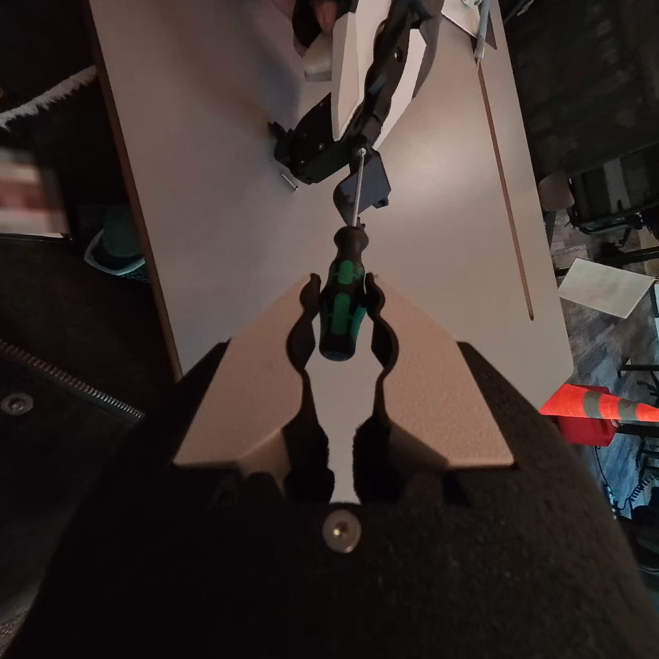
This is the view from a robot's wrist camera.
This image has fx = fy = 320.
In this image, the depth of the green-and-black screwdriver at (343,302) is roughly 13.0 cm.
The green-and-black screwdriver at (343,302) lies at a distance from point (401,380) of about 5.6 cm.
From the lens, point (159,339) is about 22.6 cm away.
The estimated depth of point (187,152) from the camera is 23.6 cm.
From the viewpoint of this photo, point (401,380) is 8.2 cm away.
